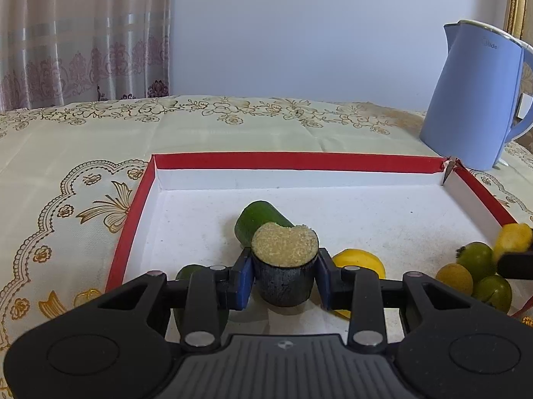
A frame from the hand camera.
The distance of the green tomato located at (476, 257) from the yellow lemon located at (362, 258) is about ten centimetres.
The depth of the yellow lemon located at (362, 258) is seventeen centimetres.
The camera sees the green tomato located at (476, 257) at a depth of seventeen centimetres.
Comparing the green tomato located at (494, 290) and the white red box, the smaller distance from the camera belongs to the green tomato.
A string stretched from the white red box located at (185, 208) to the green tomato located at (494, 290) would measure twenty-four centimetres.
